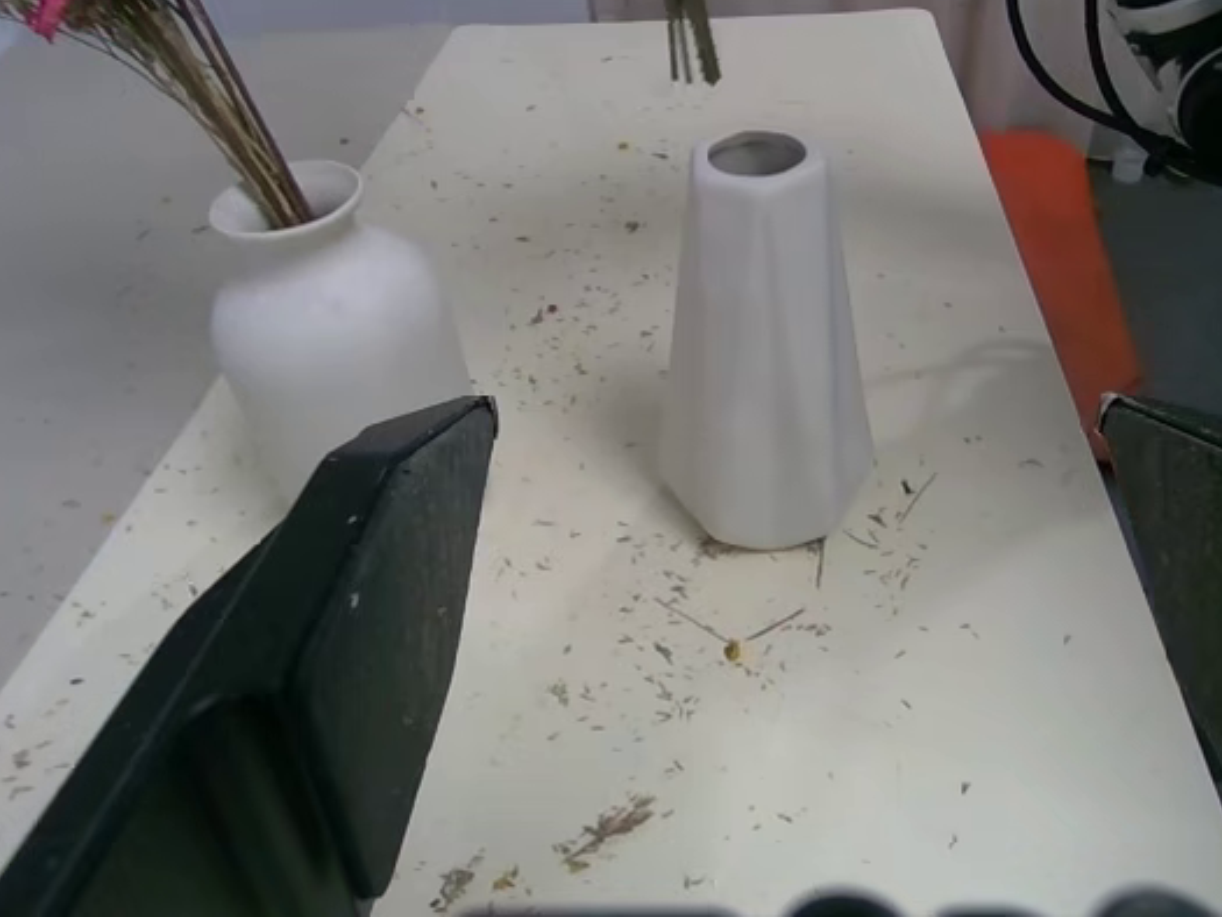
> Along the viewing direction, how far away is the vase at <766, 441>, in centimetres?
29.1 centimetres
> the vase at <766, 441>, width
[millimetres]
56 millimetres
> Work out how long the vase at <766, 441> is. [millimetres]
138 millimetres
